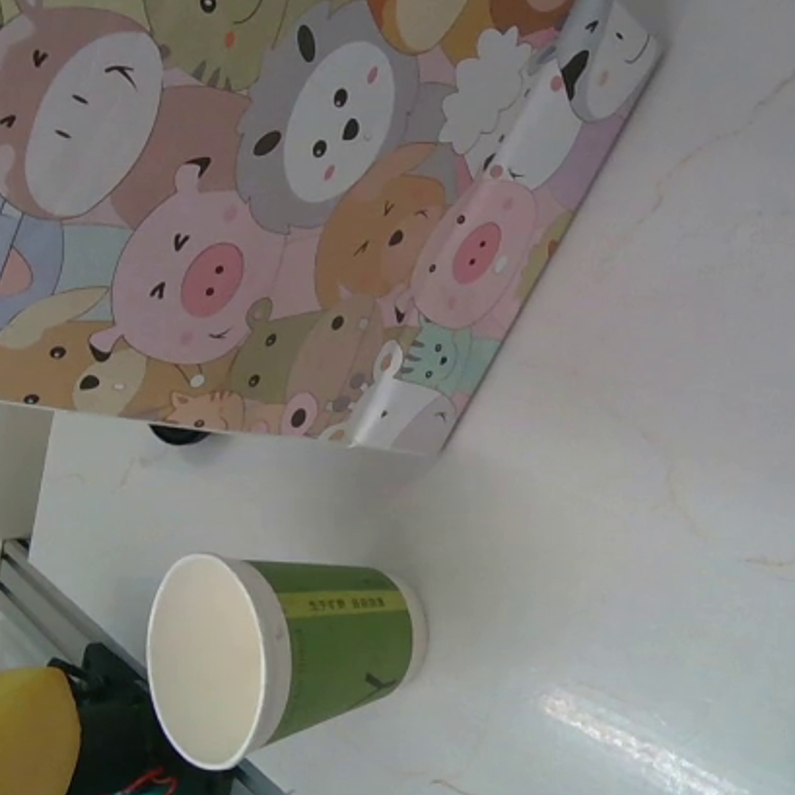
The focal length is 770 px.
to reach the cartoon-printed paper gift bag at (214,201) the gripper should move how much each direction in its frame
=> 7.1 cm to the left, 3.3 cm up and 16.5 cm forward to reach the cartoon-printed paper gift bag.
Please find the distance between the lidless green cup and the gripper's fingertips.
=> Around 21.4 cm, I'd say.
